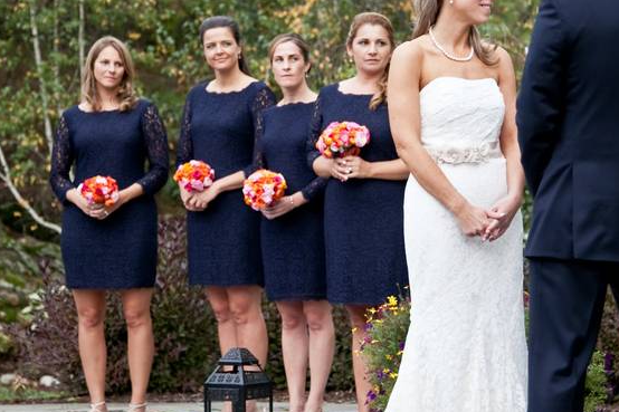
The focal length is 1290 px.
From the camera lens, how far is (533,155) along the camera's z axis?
13.1 feet

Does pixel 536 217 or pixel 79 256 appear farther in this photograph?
pixel 79 256

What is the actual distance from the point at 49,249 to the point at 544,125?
11.7 m

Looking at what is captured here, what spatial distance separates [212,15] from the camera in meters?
14.7

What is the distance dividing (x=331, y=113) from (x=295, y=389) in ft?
5.20

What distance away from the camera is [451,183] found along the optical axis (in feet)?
17.0

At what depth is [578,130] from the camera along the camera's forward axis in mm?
3896

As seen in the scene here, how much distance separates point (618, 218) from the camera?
3.84 meters

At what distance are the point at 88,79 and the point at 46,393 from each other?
3.59 meters

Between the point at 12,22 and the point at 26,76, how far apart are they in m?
0.62

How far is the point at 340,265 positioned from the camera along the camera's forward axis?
263 inches

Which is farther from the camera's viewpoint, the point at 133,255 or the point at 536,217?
the point at 133,255

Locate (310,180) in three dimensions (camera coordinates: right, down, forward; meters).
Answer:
(0.00, -0.14, 7.10)

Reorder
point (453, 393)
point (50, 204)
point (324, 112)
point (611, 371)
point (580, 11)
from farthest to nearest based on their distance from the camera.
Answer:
point (50, 204) → point (611, 371) → point (324, 112) → point (453, 393) → point (580, 11)

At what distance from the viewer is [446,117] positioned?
519cm

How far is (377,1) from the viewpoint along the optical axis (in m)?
14.7

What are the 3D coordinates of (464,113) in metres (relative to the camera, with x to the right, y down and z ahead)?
(0.62, -0.37, 5.17)

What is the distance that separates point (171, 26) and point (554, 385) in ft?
40.8

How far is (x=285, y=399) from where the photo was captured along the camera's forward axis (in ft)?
30.9

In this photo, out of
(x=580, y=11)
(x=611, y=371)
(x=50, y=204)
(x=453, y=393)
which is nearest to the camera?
(x=580, y=11)

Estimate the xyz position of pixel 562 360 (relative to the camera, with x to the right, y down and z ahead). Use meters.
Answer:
(0.77, 0.47, 3.91)

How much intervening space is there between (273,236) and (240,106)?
2.60 feet
